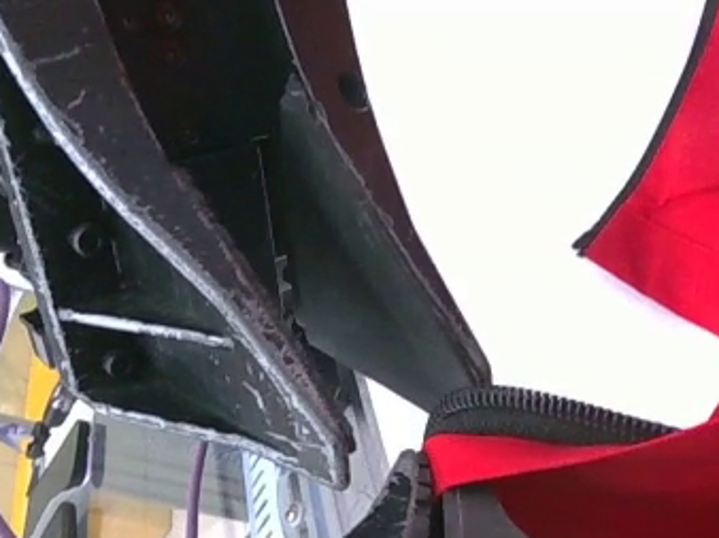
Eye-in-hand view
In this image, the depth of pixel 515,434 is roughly 13.8 centimetres.
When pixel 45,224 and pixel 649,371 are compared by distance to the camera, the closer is pixel 45,224.
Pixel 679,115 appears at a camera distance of 29.3 centimetres.
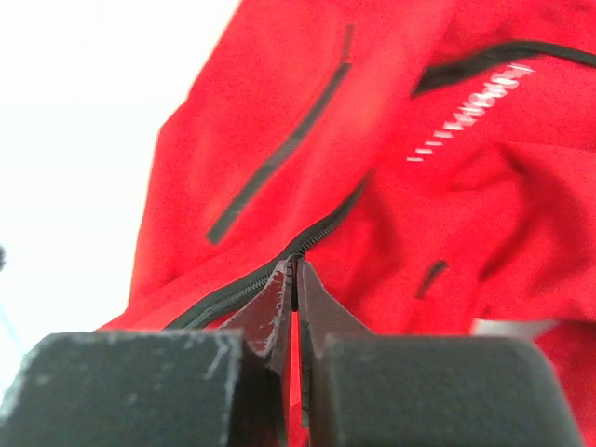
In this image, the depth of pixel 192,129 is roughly 28.0 centimetres.
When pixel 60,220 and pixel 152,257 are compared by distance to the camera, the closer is pixel 152,257.
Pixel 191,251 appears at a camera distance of 27.8 centimetres.
